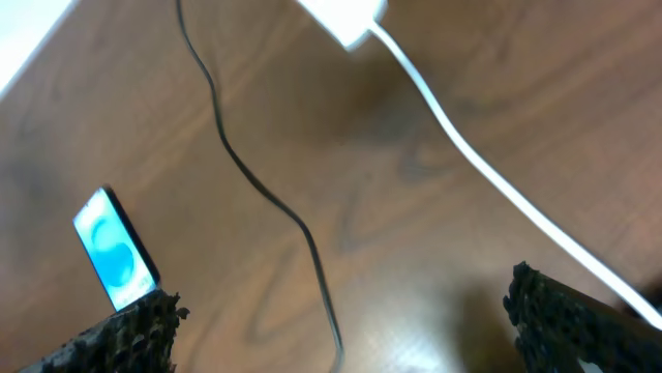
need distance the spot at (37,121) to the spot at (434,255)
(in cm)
60
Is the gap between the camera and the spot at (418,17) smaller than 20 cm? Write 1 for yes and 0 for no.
0
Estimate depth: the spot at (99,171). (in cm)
45
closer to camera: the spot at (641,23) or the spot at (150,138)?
spot at (641,23)
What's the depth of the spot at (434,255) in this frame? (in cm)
30
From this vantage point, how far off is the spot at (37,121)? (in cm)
51
